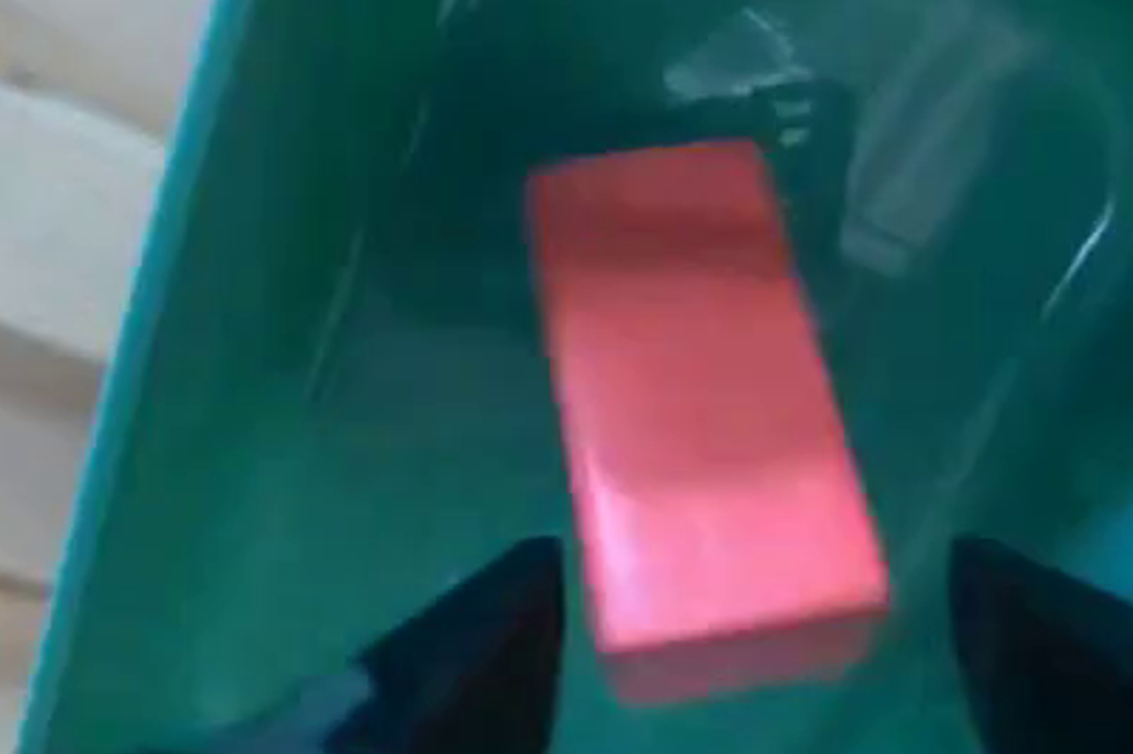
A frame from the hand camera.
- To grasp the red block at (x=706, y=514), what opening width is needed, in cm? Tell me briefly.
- A gripper closing on the red block at (x=706, y=514) needs an opening of about 3.1 cm.
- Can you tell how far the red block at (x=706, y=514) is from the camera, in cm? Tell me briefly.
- In camera coordinates, the red block at (x=706, y=514) has a depth of 10.0 cm.
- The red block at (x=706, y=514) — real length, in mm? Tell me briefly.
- The longest visible dimension of the red block at (x=706, y=514) is 67 mm.
